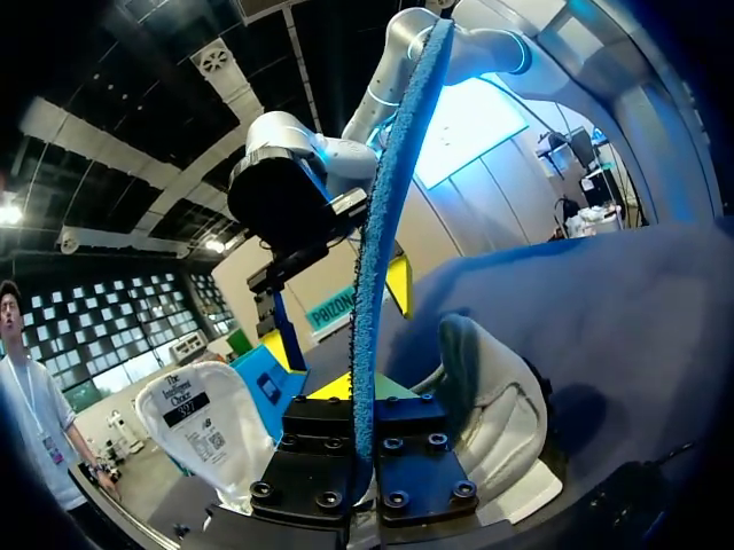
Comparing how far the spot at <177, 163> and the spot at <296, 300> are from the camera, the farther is the spot at <177, 163>.
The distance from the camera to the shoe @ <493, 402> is 0.08 m.
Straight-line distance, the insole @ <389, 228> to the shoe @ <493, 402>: 0.08 m.
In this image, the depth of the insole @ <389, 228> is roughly 0.06 m.
